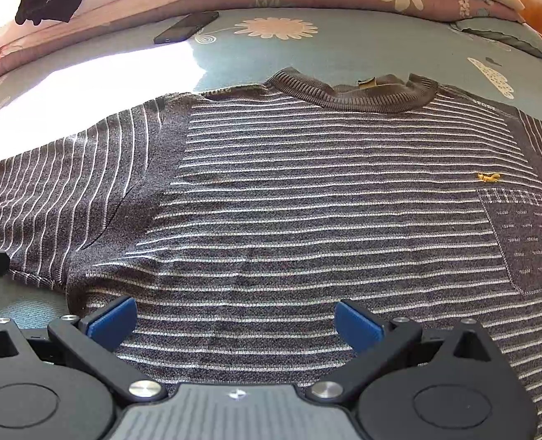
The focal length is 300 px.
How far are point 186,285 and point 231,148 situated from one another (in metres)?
0.131

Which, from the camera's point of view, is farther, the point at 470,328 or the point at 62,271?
the point at 62,271

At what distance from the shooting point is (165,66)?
39.8 cm

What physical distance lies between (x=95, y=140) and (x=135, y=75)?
6.36 inches

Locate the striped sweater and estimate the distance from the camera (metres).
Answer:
(310, 213), 0.223 metres

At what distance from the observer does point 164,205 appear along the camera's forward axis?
223 mm

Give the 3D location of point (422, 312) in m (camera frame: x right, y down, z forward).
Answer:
(0.098, 0.057, 0.174)

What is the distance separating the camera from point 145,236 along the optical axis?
0.689ft

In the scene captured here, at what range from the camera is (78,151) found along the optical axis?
0.907 feet

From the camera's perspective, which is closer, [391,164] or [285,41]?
[391,164]

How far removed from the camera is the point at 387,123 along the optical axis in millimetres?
281

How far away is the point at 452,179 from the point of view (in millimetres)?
240

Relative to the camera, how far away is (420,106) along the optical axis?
296 millimetres

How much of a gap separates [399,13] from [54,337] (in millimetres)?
867

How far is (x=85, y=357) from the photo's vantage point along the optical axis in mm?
59

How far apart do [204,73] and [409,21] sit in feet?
1.768

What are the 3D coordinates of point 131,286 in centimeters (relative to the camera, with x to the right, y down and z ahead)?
(-8.9, 4.3, 18.1)

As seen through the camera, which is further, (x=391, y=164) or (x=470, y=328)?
(x=391, y=164)
